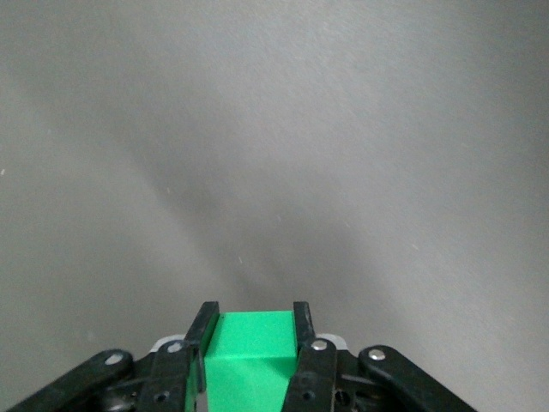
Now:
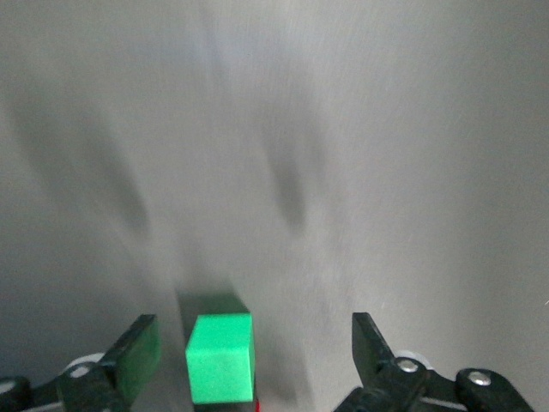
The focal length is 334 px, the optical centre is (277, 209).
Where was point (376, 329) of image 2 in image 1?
on the gripper
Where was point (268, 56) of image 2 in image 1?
[492, 395]
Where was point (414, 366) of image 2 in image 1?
on the gripper
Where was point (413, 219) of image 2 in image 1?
out of view
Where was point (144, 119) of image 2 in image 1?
out of view
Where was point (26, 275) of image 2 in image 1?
out of view
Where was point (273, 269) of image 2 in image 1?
out of view
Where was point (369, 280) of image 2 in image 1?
out of view
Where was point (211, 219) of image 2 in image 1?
out of view
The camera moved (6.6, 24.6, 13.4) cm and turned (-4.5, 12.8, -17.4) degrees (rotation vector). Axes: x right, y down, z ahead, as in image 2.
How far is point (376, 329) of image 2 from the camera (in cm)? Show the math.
Match in image 1: it moves with the camera, so can't triangulate
Estimated depth ~ 13.1 cm
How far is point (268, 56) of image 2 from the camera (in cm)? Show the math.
Match in image 1: (492, 395)
Lens distortion: small
Without the rotation = (492, 395) rotated by (4.5, -12.8, 17.4) degrees = (342, 386)
Parallax in y = 386 - 56 = 330 px
Pixels from centre = 386 - 209 = 177 px
Depth = (focal length * move down - pixels from centre * move ahead) / parallax = (334 * 24.6 - 177 * 13.4) / 330 = (8216.4 - 2371.8) / 330 = 5844.6 / 330 = 17.7 cm
